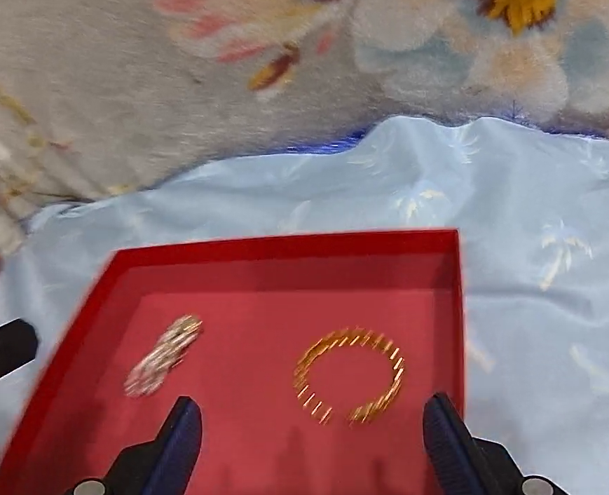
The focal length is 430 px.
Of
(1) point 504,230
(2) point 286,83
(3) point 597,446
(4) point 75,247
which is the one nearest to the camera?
(3) point 597,446

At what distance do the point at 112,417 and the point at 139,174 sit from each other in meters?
0.281

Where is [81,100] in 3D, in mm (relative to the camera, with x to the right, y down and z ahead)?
(-220, -151, 374)

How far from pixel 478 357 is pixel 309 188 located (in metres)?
0.181

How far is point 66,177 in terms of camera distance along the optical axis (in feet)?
1.523

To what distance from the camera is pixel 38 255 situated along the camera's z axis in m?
0.408

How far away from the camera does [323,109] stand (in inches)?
14.17

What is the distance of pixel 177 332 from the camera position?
28.0cm

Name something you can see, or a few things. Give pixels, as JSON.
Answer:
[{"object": "open gold braided bangle", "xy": [350, 377]}]

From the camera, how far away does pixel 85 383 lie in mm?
260

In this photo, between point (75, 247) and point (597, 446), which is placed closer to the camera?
point (597, 446)

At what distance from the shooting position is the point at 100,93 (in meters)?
0.367

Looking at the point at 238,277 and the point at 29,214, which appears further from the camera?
the point at 29,214

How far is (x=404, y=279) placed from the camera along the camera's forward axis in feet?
0.854

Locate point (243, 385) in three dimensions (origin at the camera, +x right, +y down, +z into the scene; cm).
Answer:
(-3.7, 8.1, 24.7)

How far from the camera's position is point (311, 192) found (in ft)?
1.068

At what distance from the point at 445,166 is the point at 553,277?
0.360ft

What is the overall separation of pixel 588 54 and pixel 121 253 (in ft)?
1.264
